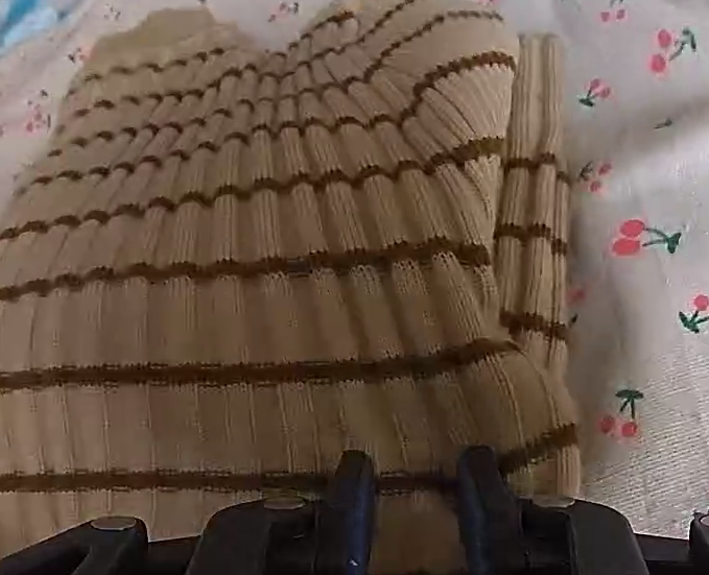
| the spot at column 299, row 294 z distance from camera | 19 centimetres. |
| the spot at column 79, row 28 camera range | 45 centimetres. |
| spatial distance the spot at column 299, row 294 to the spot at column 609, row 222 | 8 centimetres. |
